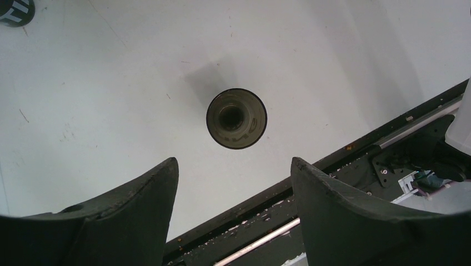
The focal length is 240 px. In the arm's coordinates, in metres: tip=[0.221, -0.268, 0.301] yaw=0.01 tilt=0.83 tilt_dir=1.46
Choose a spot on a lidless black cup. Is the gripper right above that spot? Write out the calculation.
Lidless black cup: at (21, 12)
Spot straight below the gripper: (217, 139)
Gap right in the picture ≈ -0.287 m
Gap up in the picture ≈ 0.189 m
Picture right, in the arm's axes = (cos(yaw), sin(yaw)) = (cos(0.01), sin(0.01)) = (1.000, 0.010)
Picture up, in the arm's axes = (-sin(yaw), cos(yaw)) = (-0.010, 1.000)
Move = gap right · picture right + gap up · picture up = -0.287 · (1.000, 0.010) + 0.189 · (-0.010, 1.000) = (-0.289, 0.186) m
New position = tip + move = (0.221, -0.268) + (-0.289, 0.186) = (-0.068, -0.082) m
Length of the move = √((-0.289)² + 0.186²) = 0.344 m
Lined up (within 0.02 m)? 0.344 ≥ 0.02, so no
